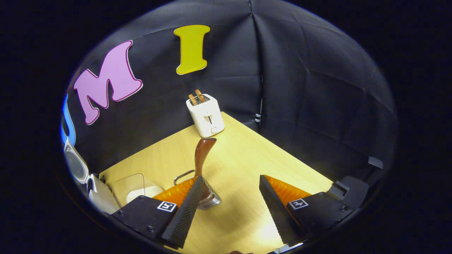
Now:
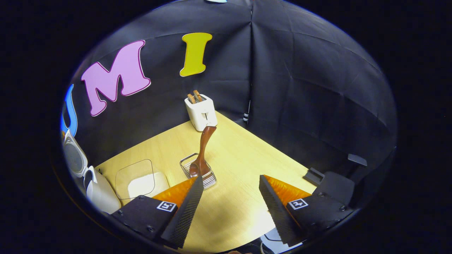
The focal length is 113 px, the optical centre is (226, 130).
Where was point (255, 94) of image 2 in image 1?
[267, 90]
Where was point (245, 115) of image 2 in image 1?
[257, 115]
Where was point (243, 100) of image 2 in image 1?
[253, 98]
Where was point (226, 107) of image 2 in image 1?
[234, 106]
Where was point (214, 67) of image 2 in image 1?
[217, 62]
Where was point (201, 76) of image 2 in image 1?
[203, 73]
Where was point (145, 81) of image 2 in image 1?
[136, 83]
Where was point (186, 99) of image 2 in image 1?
[188, 100]
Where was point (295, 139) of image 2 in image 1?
[314, 142]
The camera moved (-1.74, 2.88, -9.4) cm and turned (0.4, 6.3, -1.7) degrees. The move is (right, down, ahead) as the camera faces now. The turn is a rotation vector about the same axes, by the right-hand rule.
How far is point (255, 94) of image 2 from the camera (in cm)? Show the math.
Same point in image 1: (267, 90)
Lens distortion: too large to triangulate
Depth ≈ 69.3 cm
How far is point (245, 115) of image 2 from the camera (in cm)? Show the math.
Same point in image 1: (257, 115)
Lens distortion: small
With the camera's turn undone = (257, 115) rotated by (-0.4, -6.3, 1.7) degrees = (244, 117)
Shift in y = 117 − 115 = 2 px, too small to triangulate
Depth ≈ 85.7 cm
